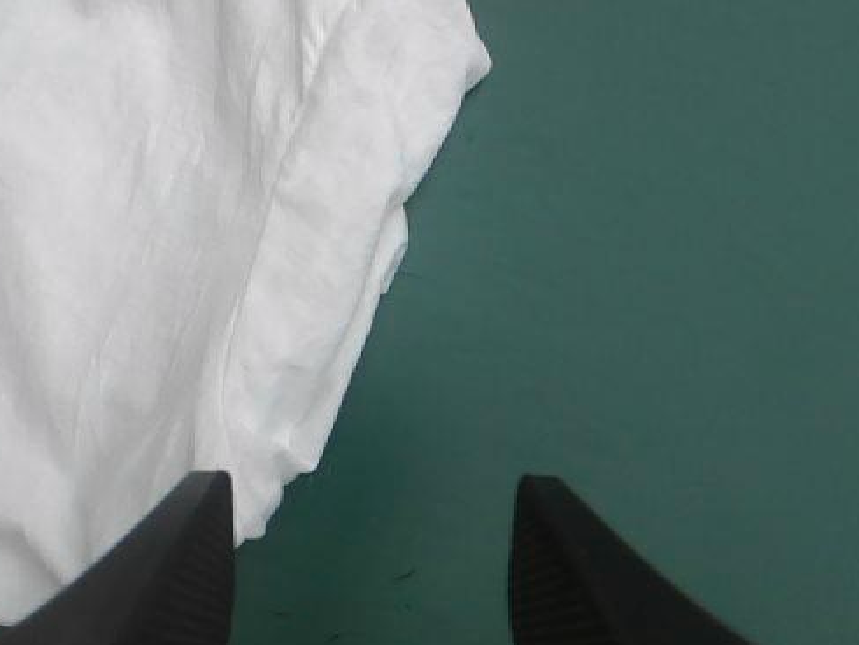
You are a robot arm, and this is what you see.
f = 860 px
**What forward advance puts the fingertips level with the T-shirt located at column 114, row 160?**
192 mm

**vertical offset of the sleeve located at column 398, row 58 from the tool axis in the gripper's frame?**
Up by 49 mm

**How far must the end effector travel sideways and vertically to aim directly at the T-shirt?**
Left by 87 mm, up by 16 mm

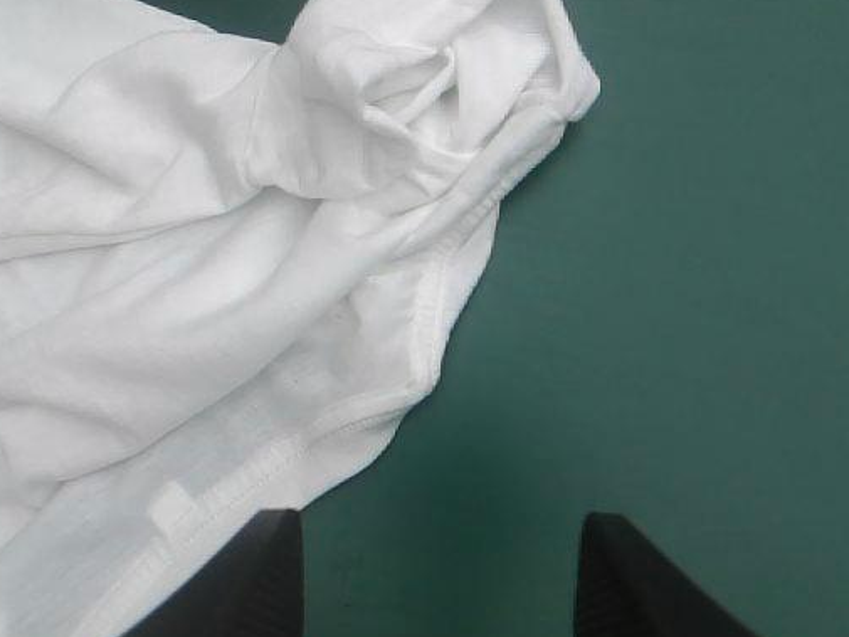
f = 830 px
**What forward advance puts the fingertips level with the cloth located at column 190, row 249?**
195 mm

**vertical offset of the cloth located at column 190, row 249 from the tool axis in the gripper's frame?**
Up by 1 mm

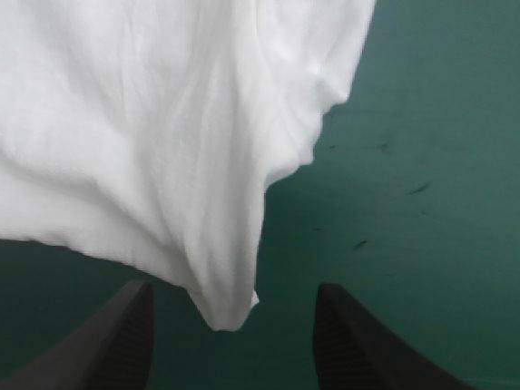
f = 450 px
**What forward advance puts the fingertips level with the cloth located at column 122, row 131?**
66 mm

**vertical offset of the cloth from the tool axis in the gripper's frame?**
Up by 36 mm

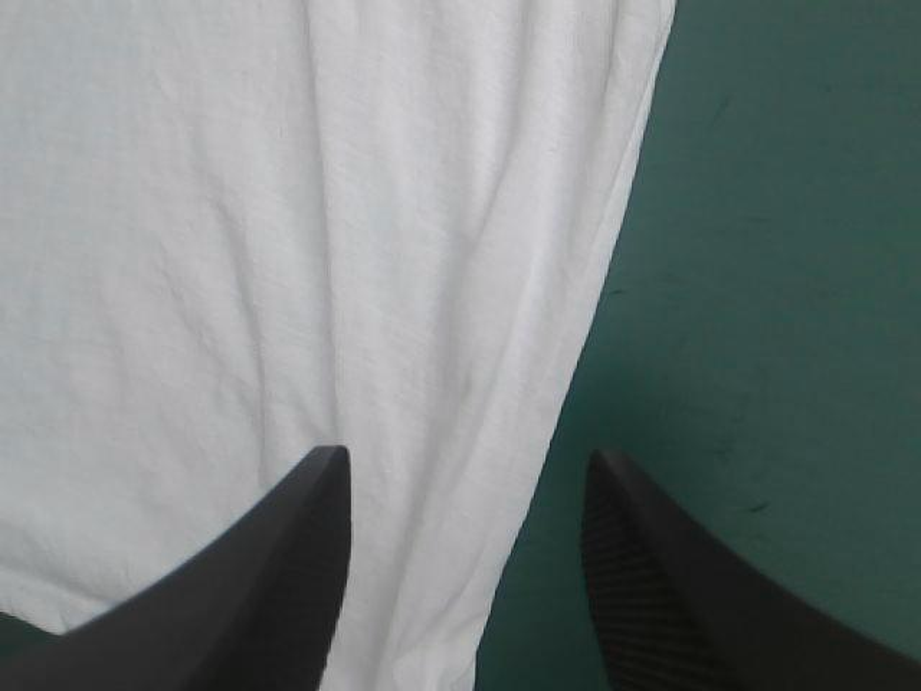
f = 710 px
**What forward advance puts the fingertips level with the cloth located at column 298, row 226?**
183 mm

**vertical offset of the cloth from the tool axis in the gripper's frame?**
Up by 3 mm

